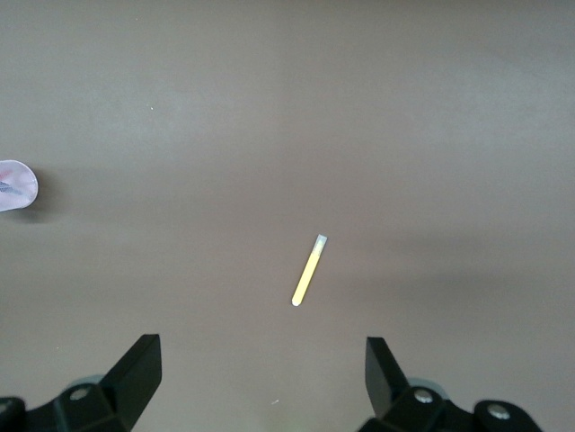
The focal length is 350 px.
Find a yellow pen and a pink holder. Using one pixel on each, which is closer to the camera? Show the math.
Yellow pen: at (306, 270), depth: about 60.8 cm
Pink holder: at (16, 184), depth: about 53.8 cm
Comparison: 53.8 < 60.8
Closer to the camera: pink holder
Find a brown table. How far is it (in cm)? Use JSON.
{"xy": [287, 117], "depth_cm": 56.6}
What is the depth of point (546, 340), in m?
0.63
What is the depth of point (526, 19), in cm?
53.8
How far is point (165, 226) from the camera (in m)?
0.60
